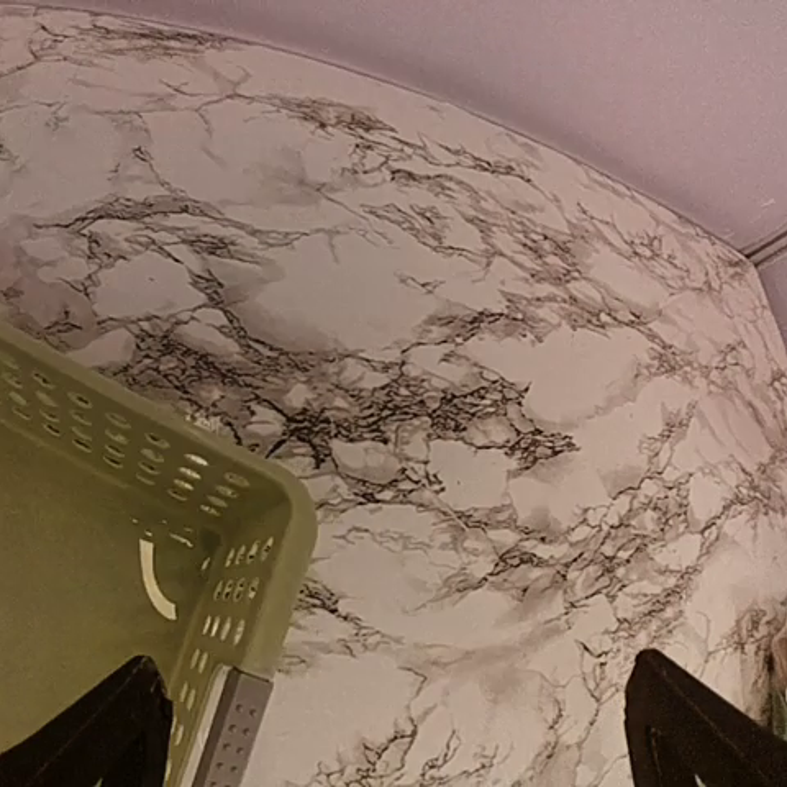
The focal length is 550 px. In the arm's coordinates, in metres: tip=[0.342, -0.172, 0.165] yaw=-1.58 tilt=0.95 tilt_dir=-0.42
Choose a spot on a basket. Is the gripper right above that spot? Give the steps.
Basket: pixel (46, 517)
Going straight down, the gripper lands at: (279, 668)
Offset right in the image ≈ -0.084 m
Offset up in the image ≈ 0.050 m
Image right, in the arm's axes = (cos(yaw), sin(yaw)) = (cos(-1.58), sin(-1.58)) = (-0.009, -1.000)
Image up, in the arm's axes = (-sin(yaw), cos(yaw)) = (1.000, -0.009)
Move = offset right · image right + offset up · image up = -0.084 · (-0.009, -1.000) + 0.050 · (1.000, -0.009) = (0.051, 0.084) m
Goal = tip + move = (0.342, -0.172) + (0.051, 0.084) = (0.393, -0.088) m
Length of the move = √(0.051² + 0.084²) = 0.098 m
Lined up (within 0.02 m)? 0.098 ≥ 0.02, so no
